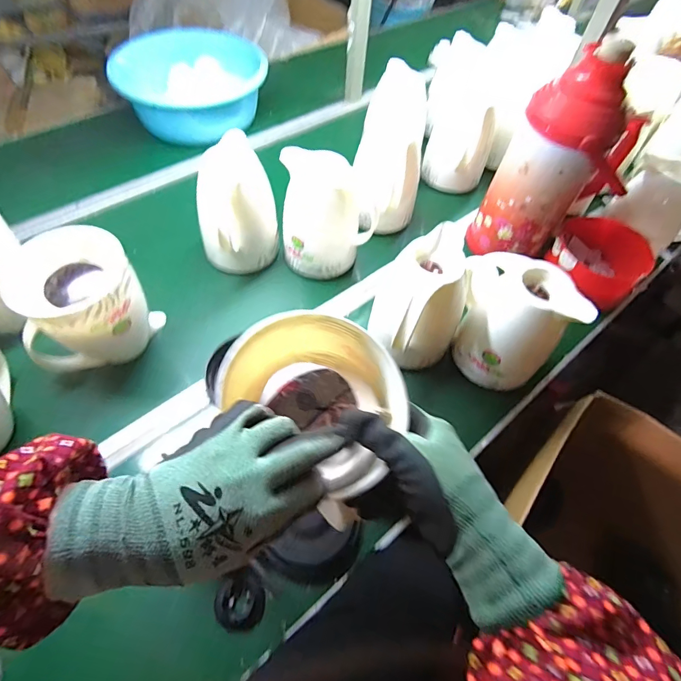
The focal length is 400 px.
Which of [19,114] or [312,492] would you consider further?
[19,114]

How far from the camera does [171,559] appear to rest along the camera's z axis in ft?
0.75

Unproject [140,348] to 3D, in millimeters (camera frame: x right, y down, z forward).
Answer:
(-323, 13, 649)

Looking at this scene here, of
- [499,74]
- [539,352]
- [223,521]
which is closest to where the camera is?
[223,521]

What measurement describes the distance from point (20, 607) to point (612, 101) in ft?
2.78

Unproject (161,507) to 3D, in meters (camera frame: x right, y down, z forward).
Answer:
(-0.105, 0.098, 0.235)

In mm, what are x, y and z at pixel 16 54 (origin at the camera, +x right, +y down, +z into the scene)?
(-1321, -1166, 1636)

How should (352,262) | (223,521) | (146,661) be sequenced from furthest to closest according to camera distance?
(352,262) → (146,661) → (223,521)

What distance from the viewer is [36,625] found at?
224mm

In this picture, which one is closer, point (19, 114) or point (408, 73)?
point (408, 73)

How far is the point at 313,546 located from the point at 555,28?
1364mm

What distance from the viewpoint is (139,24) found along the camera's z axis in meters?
1.22

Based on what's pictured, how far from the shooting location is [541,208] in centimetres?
72.2

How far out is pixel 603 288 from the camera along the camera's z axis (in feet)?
2.53

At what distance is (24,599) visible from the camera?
21.2 centimetres

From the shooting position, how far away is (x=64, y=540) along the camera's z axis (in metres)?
0.22

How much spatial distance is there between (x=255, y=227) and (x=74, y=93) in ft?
3.01

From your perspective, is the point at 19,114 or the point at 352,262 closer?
the point at 352,262

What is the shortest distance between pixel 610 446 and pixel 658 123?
0.86 metres

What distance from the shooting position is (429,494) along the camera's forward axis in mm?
276

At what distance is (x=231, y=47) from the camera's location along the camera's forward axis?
1054 millimetres

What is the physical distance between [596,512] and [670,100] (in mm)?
1069

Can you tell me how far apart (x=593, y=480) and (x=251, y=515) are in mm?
994
